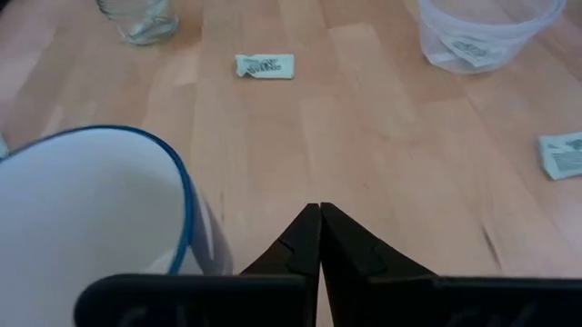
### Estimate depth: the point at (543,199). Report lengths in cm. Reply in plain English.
The camera is 18.8 centimeters from the point at (543,199).

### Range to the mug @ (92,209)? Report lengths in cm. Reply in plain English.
About 11.9 centimeters.

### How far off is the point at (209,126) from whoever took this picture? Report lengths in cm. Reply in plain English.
Roughly 25.0 centimeters from the viewpoint.

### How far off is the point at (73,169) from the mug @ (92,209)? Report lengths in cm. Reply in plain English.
Roughly 1.9 centimeters in a straight line.

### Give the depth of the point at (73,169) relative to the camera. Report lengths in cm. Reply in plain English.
11.0 centimeters, roughly.

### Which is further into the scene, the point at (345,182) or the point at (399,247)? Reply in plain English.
I think the point at (345,182).

